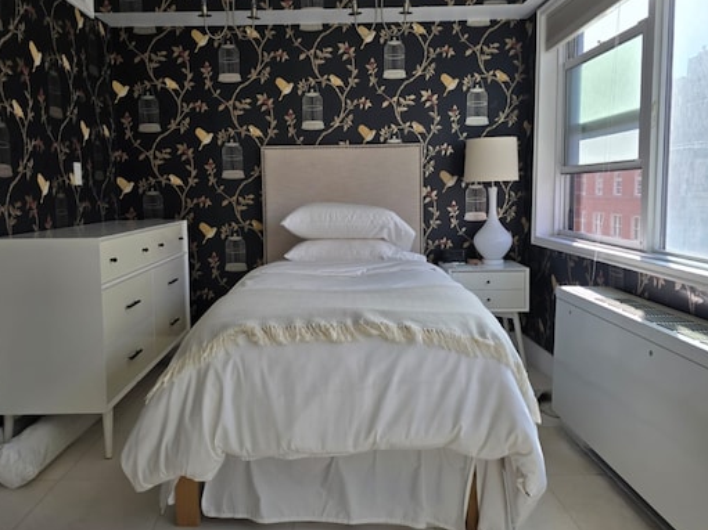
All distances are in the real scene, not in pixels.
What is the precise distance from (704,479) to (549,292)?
1868 mm

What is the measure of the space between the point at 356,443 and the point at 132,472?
712 mm

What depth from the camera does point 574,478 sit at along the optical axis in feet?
7.86

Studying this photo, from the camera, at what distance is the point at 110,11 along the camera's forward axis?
3412 millimetres

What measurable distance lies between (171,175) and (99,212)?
1.76 ft

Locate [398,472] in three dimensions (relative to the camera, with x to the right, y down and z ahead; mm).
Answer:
(146, 695, 1986)

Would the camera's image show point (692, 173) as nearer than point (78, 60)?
Yes

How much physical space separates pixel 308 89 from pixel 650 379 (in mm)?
2660

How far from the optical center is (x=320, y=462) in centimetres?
198

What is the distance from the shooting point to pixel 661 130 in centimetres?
251

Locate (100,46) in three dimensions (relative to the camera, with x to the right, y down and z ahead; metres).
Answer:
(-1.58, -1.36, 3.53)

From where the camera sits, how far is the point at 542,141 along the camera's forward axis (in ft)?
11.9

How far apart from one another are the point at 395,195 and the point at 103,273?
6.56 feet

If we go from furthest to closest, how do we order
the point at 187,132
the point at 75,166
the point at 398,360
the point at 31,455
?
1. the point at 187,132
2. the point at 75,166
3. the point at 31,455
4. the point at 398,360

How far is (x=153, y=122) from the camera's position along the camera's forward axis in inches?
148

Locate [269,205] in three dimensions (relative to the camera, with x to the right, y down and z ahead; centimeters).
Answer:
(-56, -39, 381)

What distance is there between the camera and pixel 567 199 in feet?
11.8

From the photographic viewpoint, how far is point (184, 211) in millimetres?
3849

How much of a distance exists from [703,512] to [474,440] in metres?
0.65

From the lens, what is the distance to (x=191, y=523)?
2.01m

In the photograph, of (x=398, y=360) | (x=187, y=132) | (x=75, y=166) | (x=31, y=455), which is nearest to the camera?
(x=398, y=360)

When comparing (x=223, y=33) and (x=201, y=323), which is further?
(x=223, y=33)

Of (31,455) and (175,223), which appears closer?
(31,455)
